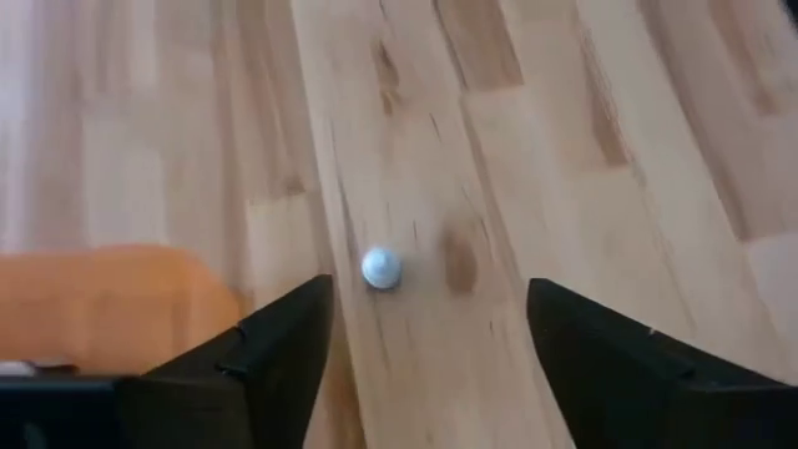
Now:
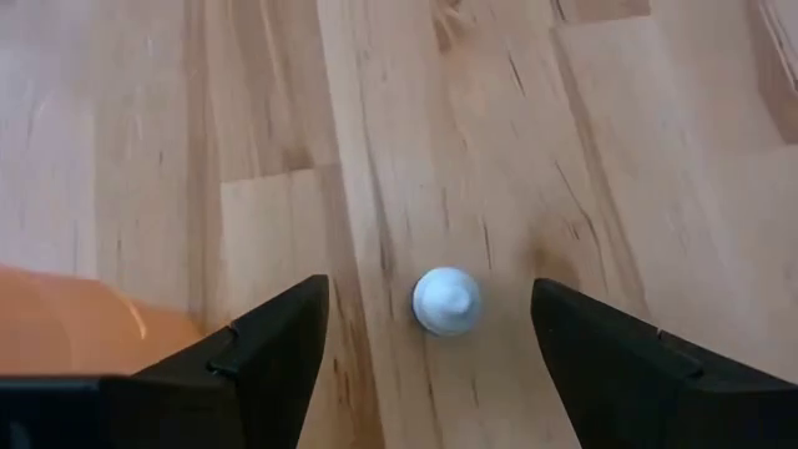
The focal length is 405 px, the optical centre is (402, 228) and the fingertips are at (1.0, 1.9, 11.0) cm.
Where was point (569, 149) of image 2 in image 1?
[468, 174]
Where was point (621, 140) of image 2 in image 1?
[504, 168]
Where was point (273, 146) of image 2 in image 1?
[278, 179]
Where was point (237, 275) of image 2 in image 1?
[257, 266]
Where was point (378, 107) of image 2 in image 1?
[345, 152]
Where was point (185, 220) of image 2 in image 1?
[223, 230]
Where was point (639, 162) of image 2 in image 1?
[515, 183]
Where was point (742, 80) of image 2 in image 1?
[583, 127]
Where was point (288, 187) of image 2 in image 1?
[287, 207]
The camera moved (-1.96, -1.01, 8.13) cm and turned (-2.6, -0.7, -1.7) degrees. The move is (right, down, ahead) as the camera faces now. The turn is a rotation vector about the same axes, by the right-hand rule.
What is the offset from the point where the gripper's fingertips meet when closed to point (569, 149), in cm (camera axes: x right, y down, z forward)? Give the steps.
Match in image 1: (468, 174)
Lens distortion: small
Corrected for the turn = (468, 174) rotated by (2.6, 0.7, 1.7) degrees = (475, 157)
Disparity in x = 475 − 569 = -94 px
Pixels from centre = 475 − 402 = 73 px
Depth = (focal length × move right − pixels from centre × move ahead) ÷ disparity = (405 × (-1.96) − 73 × 8.13) ÷ (-94) = (-793.8 − 593.49) ÷ (-94) = -1387.29 ÷ (-94) = 14.8 cm
Right of the camera = (x − centre x) × depth ÷ focal length = (569 − 402) × 14.8 ÷ 405 = 6.1 cm
Down from the camera = (y − centre y) × depth ÷ focal length = (149 − 228) × 14.8 ÷ 405 = -2.9 cm
Offset = (right, down, depth) − fingertips = (6.1, -2.9, 14.8) − (1.0, 1.9, 11.0) = (5.1, -4.8, 3.8) cm
Is that point where the fingertips would close? no
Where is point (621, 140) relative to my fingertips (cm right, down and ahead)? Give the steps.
Match in image 1: (504, 168)
Lens distortion: small
Corrected for the turn = (504, 168) rotated by (2.6, 0.7, 1.7) degrees = (512, 152)
Disparity in x = 512 − 621 = -109 px
Pixels from centre = 512 − 402 = 110 px
Depth = (focal length × move right − pixels from centre × move ahead) ÷ disparity = (405 × (-1.96) − 110 × 8.13) ÷ (-109) = (-793.8 − 894.3) ÷ (-109) = -1688.1 ÷ (-109) = 15.5 cm
Right of the camera = (x − centre x) × depth ÷ focal length = (621 − 402) × 15.5 ÷ 405 = 8.4 cm
Down from the camera = (y − centre y) × depth ÷ focal length = (140 − 228) × 15.5 ÷ 405 = -3.4 cm
Offset = (right, down, depth) − fingertips = (8.4, -3.4, 15.5) − (1.0, 1.9, 11.0) = (7.4, -5.3, 4.5) cm
Is that point where the fingertips would close? no
